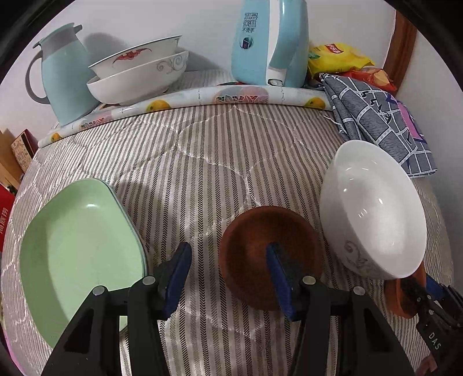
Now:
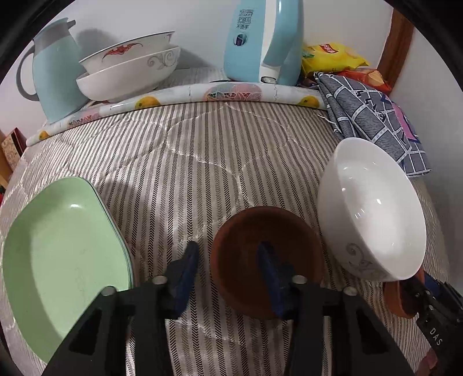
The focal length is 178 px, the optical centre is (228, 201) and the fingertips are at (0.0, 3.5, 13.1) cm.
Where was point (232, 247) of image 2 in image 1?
[240, 244]
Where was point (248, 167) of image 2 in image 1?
[256, 169]
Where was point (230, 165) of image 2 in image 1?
[238, 167]
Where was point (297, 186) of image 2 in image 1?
[302, 187]
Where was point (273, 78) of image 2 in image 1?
[280, 80]
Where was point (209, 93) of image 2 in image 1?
[217, 96]
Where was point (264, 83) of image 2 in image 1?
[271, 85]
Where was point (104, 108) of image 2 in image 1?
[116, 112]
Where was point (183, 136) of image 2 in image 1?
[193, 139]
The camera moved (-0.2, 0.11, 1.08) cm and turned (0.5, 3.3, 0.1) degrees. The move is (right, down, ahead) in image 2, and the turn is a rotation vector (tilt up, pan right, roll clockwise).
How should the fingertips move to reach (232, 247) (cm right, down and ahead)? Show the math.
Same point in image 1: (240, 244)
Lens distortion: small
Without the rotation = (240, 244) rotated by (-0.5, -3.3, -0.1) degrees = (230, 246)
Disparity in x = 230 - 232 = -2 px, too small to triangulate
Depth by eye: about 10.9 cm
Right of the camera = (x - centre x) * depth / focal length = (232 - 228) * 10.9 / 178 = 0.2 cm
Down from the camera = (y - centre y) * depth / focal length = (247 - 201) * 10.9 / 178 = 2.8 cm
Offset = (right, down, depth) - fingertips = (0.2, 2.8, 10.9) - (0.0, 3.5, 13.1) = (0.2, -0.7, -2.2) cm
Is that point where the fingertips would close? maybe
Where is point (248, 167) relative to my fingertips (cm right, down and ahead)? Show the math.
Same point in image 1: (256, 169)
Lens distortion: small
Without the rotation = (256, 169) rotated by (-0.5, -3.3, -0.1) degrees = (245, 171)
Disparity in y = 171 - 167 = 4 px, too small to triangulate
Depth by eye: about 17.0 cm
Right of the camera = (x - centre x) * depth / focal length = (248 - 228) * 17.0 / 178 = 1.9 cm
Down from the camera = (y - centre y) * depth / focal length = (167 - 201) * 17.0 / 178 = -3.2 cm
Offset = (right, down, depth) - fingertips = (1.9, -3.2, 17.0) - (0.0, 3.5, 13.1) = (1.9, -6.7, 3.9) cm
Is that point where the fingertips would close? no
